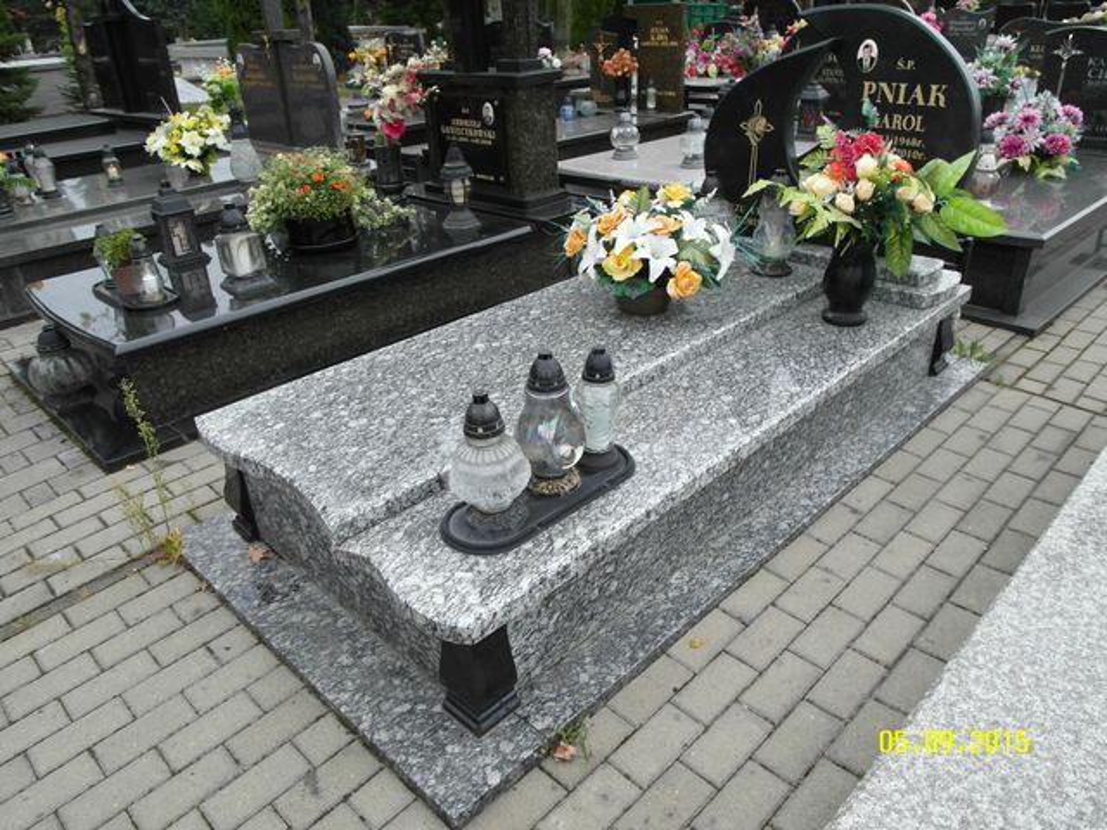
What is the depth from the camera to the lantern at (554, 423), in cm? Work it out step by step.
Edge pixels: (538, 353), (575, 489)
Actual span parallel to the image plane ≈ 31.0 cm
Span in pixels = sqrt((575 - 538)^2 + (489 - 353)^2) = 141 px
Focal length ≈ 770 px
Distance from the camera = focal length * actual span / span in pixels = 770 * 31.0 / 141 = 169.3 cm
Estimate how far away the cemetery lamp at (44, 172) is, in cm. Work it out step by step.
Edge pixels: (38, 147), (48, 197)
Actual span parallel to the image plane ≈ 30.5 cm
Span in pixels = sqrt((48 - 38)^2 + (197 - 147)^2) = 51 px
Distance from the camera = focal length * actual span / span in pixels = 770 * 30.5 / 51 = 460.5 cm
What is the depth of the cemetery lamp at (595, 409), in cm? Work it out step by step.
Edge pixels: (594, 347), (599, 471)
Actual span parallel to the image plane ≈ 29.3 cm
Span in pixels = sqrt((599 - 594)^2 + (471 - 347)^2) = 124 px
Distance from the camera = focal length * actual span / span in pixels = 770 * 29.3 / 124 = 181.9 cm
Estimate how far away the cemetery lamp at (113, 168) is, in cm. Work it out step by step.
Edge pixels: (105, 145), (118, 185)
Actual span parallel to the image plane ≈ 24.7 cm
Span in pixels = sqrt((118 - 105)^2 + (185 - 145)^2) = 42 px
Distance from the camera = focal length * actual span / span in pixels = 770 * 24.7 / 42 = 452.8 cm
